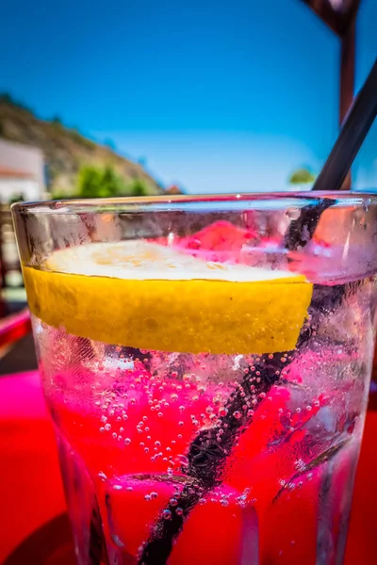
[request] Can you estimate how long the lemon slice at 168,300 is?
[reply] 6.1 centimetres.
